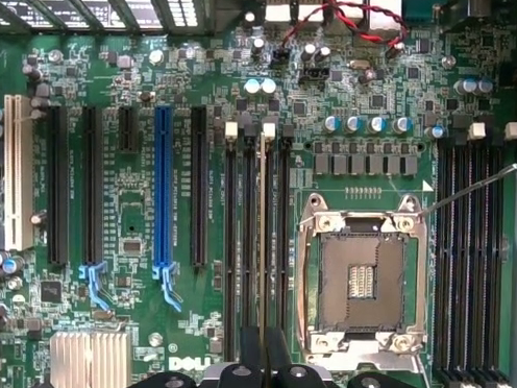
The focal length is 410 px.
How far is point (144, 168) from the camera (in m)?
0.241
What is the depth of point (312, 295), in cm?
24.2
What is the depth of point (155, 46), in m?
0.240
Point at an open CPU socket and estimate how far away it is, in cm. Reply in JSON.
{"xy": [363, 280], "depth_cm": 24.3}
